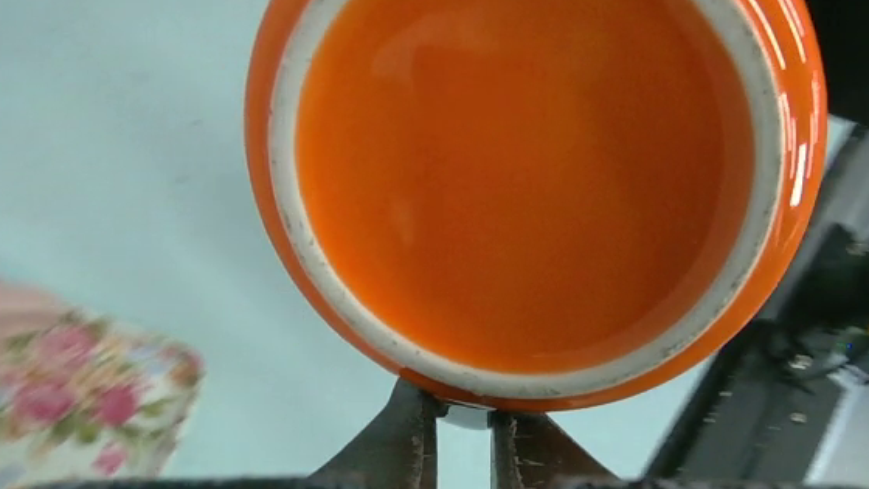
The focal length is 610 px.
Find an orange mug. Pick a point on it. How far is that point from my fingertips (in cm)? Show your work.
Where the fingertips would meet: at (470, 370), depth ≈ 14.9 cm
Orange mug: at (537, 137), depth ≈ 8.0 cm
Ahead = object depth − fingertip depth = 8.0 − 14.9 = -6.9 cm
Right of the fingertips ≈ 1.0 cm
Down from the fingertips ≈ -3.9 cm
Straight-line distance = √(ahead² + right² + down²) = √((-6.9)² + 1.0² + (-3.9)²) = 8.0 cm
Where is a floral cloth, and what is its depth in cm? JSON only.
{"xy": [86, 395], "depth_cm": 38.4}
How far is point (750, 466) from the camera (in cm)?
55.7
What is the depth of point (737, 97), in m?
0.073
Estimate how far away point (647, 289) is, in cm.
8.6
